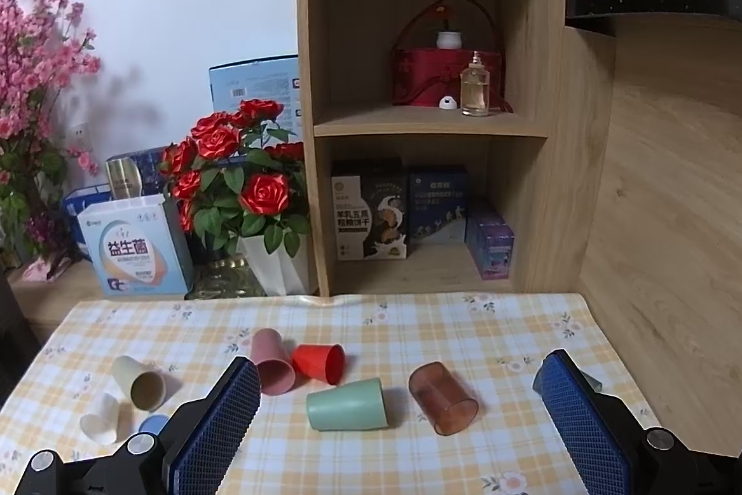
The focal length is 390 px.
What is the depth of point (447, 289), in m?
0.87
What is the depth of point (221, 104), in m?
0.83
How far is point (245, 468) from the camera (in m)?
0.45
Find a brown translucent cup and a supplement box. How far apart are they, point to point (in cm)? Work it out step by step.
Brown translucent cup: at (451, 409), depth ≈ 48.2 cm
Supplement box: at (369, 191), depth ≈ 89.1 cm
Offset across the image ≈ 37.5 cm
Depth offset = 89.1 - 48.2 = 40.9 cm
Straight-line distance = √(offset across the image² + depth offset²) = √(37.5² + 40.9²) = 55.5 cm
